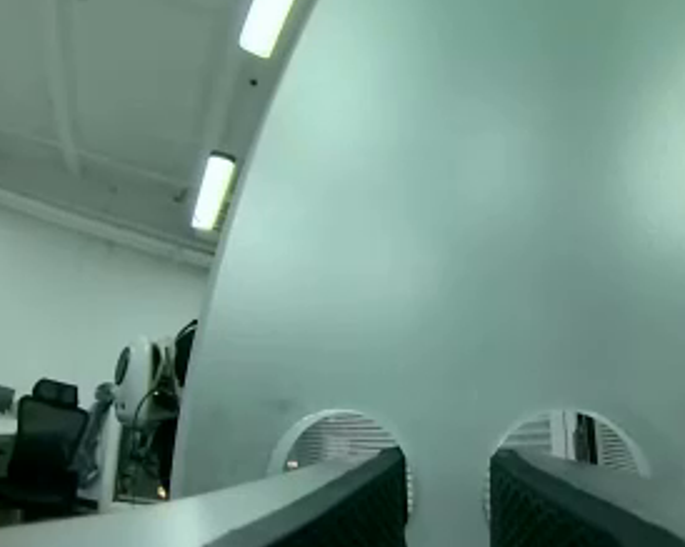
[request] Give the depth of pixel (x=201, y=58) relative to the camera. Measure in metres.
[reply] 2.85 meters
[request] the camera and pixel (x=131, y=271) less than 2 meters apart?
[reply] nope
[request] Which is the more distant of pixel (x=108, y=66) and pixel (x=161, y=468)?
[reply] pixel (x=108, y=66)
